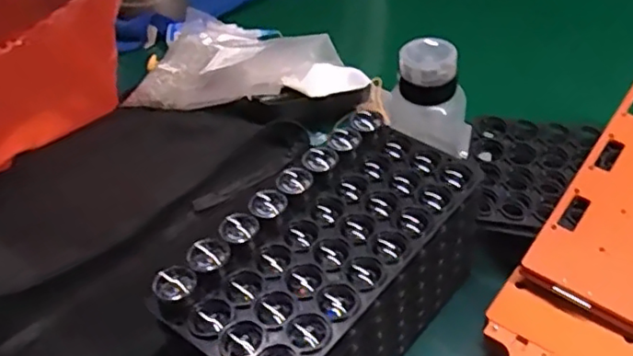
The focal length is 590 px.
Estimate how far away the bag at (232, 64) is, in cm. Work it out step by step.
Edges: (151, 70), (369, 85)
Actual size ≈ 22.3 cm
Apparent size = sqrt((369 - 151)^2 + (85 - 70)^2) = 219 px
Depth = focal length * actual size / apparent size = 590 * 22.3 / 219 = 60.1 cm
